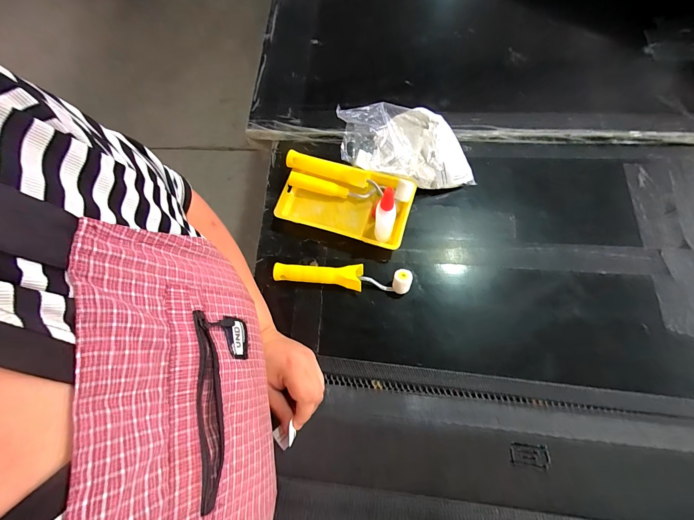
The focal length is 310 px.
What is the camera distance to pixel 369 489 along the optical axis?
0.369 m

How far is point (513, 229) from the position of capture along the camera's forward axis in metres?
0.485

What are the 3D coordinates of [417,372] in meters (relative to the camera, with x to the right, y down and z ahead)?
(0.097, 0.153, 0.424)

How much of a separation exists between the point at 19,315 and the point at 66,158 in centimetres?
10.4

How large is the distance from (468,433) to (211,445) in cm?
30.3

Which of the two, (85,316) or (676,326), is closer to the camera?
(85,316)

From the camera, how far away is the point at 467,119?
56.0cm

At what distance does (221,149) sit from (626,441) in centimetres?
177.8

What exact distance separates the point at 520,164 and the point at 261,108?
47.8cm

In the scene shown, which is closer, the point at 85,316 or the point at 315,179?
the point at 85,316

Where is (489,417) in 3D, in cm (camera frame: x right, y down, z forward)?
(17.9, 19.8, 39.2)

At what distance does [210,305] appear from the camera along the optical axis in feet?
0.864

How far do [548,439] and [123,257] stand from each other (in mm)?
481

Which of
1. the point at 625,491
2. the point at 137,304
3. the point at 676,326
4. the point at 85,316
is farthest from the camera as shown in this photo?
the point at 676,326

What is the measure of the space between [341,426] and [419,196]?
0.358m

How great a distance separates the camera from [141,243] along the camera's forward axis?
0.227 meters

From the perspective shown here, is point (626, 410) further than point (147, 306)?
Yes

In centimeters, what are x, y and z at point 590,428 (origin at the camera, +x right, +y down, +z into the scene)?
(29.8, 20.6, 38.1)

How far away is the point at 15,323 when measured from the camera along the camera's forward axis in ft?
0.507

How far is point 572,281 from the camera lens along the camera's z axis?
1.521ft

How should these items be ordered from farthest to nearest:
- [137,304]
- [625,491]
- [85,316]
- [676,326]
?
[676,326], [625,491], [137,304], [85,316]

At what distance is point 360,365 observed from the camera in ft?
1.408

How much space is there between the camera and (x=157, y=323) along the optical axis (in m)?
0.214
